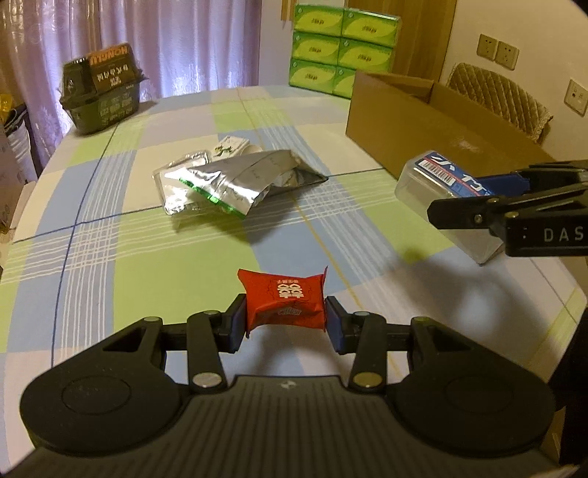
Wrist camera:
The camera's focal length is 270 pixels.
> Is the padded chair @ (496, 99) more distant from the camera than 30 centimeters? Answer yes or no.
yes
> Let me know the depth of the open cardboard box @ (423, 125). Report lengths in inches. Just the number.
11.7
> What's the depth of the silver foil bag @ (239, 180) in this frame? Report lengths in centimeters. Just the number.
25.0
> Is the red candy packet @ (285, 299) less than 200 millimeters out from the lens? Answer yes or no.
yes
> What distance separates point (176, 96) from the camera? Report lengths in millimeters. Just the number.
589
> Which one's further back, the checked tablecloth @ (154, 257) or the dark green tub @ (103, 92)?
dark green tub
